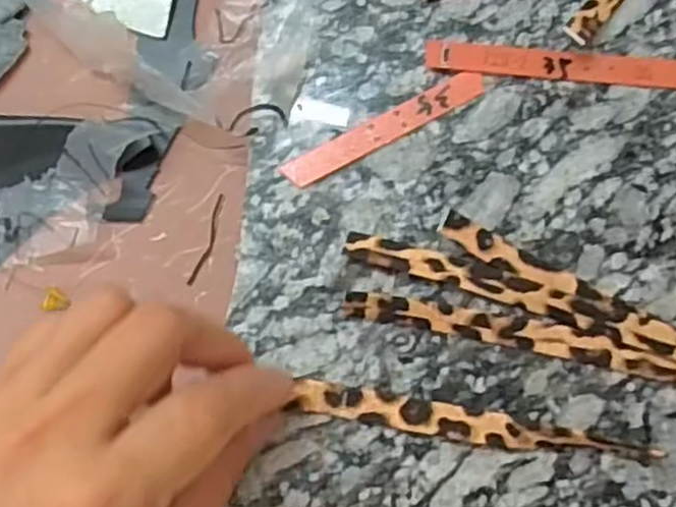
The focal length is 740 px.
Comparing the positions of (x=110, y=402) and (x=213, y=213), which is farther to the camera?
(x=213, y=213)

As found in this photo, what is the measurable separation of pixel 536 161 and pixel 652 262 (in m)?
0.06

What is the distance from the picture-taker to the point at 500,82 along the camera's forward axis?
0.940 ft

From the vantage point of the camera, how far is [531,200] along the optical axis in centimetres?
27.8

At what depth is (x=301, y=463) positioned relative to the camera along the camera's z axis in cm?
26.6

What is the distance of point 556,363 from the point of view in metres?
0.27

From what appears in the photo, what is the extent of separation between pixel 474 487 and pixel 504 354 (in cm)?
4.6

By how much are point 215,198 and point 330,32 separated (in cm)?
8.1

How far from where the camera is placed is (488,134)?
28.3 centimetres

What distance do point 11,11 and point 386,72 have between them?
164 mm

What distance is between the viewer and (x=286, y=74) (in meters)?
0.29

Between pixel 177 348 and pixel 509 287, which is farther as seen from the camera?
pixel 509 287

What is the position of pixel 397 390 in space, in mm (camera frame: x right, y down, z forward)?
(21, 48, 268)

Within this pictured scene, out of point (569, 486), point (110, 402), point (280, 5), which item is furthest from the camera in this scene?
point (280, 5)

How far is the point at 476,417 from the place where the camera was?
260 mm

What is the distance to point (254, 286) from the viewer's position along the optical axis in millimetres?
278

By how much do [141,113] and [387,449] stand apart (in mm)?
164

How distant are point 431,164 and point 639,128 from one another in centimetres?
8.2

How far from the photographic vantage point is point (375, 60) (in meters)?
0.29

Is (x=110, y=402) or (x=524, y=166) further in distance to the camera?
(x=524, y=166)

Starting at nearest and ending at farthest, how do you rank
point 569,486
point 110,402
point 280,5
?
1. point 110,402
2. point 569,486
3. point 280,5

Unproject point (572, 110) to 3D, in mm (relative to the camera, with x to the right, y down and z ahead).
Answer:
(91, -55, 283)

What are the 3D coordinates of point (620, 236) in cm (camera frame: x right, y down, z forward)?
(10.5, -0.6, 27.4)
